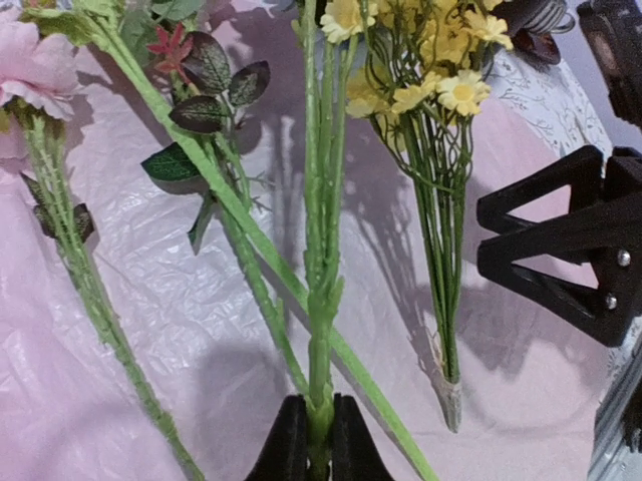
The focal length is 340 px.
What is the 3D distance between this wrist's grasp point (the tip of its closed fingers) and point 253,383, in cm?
7.3

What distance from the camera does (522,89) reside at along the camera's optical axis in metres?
0.316

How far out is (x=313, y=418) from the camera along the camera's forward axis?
8.1 centimetres

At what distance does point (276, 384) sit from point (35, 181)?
0.172 metres

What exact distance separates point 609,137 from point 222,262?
58.8cm

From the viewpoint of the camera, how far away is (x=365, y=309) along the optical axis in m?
0.184

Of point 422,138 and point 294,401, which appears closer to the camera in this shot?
point 294,401

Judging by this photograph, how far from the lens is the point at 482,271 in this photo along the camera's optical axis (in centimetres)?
13.8

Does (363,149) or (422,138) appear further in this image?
(363,149)

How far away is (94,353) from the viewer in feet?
0.444

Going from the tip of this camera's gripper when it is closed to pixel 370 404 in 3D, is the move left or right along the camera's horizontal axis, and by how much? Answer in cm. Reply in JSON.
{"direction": "right", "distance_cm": 2.8}

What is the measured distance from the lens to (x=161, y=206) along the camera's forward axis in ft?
0.543

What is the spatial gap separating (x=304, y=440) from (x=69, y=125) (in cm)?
20.4

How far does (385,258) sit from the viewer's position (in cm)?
19.6

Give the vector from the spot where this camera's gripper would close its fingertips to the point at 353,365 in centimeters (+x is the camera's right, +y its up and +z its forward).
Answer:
(1.8, -1.5, 7.5)

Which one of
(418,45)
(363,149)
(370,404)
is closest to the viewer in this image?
(418,45)

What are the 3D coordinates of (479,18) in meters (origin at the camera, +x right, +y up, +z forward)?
(0.062, 0.083, 0.103)

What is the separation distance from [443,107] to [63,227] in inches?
7.32

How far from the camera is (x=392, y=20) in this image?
0.362 feet

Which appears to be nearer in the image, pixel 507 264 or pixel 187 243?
pixel 507 264

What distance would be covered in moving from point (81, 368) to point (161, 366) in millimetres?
42

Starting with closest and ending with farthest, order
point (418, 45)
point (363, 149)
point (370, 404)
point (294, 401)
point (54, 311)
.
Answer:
point (294, 401) → point (418, 45) → point (54, 311) → point (370, 404) → point (363, 149)

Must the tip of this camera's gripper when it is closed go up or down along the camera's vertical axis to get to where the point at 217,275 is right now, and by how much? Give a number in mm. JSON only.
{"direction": "up", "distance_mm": 32}

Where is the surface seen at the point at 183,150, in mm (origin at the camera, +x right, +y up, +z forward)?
(-69, 44, 163)

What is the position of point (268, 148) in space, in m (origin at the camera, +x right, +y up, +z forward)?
(-0.029, 0.051, 0.194)

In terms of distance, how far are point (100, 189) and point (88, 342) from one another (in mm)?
80

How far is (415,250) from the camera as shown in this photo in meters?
0.203
